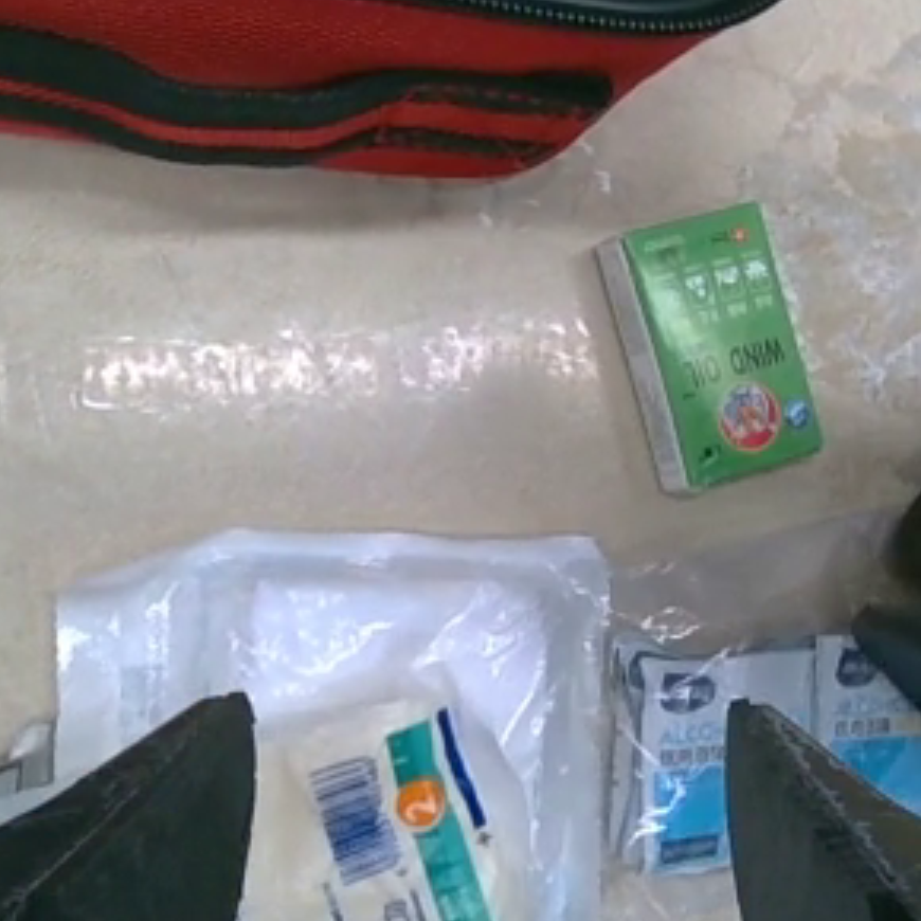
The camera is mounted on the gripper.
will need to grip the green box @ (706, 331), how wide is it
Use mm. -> Maybe 38 millimetres.
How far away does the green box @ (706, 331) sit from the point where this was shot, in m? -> That's 0.268 metres.
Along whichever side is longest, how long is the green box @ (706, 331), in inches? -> Around 2.2 inches, longest side.
